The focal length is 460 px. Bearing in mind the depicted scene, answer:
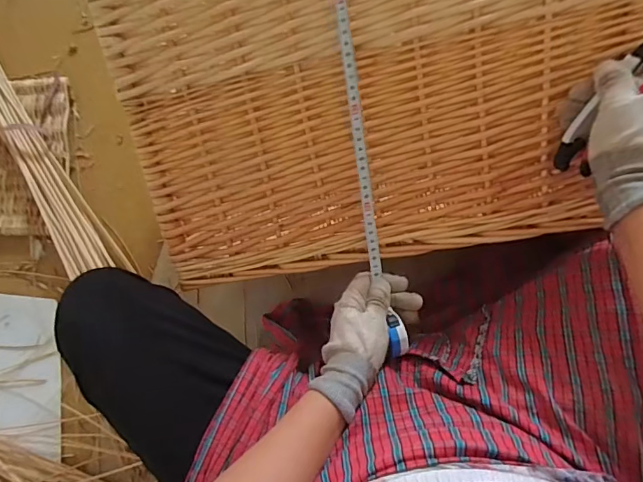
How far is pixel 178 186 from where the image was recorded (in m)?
0.52

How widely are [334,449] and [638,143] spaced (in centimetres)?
38.3

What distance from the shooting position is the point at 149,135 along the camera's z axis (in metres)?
0.50

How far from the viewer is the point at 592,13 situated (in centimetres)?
46.0

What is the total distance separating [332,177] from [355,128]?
2.41 inches

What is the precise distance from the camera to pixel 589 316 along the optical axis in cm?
46.4

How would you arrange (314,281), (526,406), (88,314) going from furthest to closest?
(314,281) → (88,314) → (526,406)

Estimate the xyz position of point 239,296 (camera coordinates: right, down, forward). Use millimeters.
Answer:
(-169, 114, 912)

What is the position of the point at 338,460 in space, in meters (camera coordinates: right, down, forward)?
(0.015, 0.207, 0.418)

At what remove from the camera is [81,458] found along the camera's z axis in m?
0.82

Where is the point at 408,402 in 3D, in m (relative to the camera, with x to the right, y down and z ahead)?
(0.087, 0.166, 0.463)

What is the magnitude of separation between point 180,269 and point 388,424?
297 mm

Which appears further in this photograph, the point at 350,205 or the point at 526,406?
the point at 350,205

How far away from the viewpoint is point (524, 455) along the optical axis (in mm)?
385

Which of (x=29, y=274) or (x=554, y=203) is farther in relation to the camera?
(x=29, y=274)

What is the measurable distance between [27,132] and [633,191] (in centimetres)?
97.5

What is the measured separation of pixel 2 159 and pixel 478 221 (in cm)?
92.7

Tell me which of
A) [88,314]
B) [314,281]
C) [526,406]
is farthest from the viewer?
[314,281]

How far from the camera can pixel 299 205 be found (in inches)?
20.64

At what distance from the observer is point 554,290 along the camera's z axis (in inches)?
19.90

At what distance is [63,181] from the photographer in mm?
874

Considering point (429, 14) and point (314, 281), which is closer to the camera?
point (429, 14)

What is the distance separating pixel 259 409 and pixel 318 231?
0.685 feet
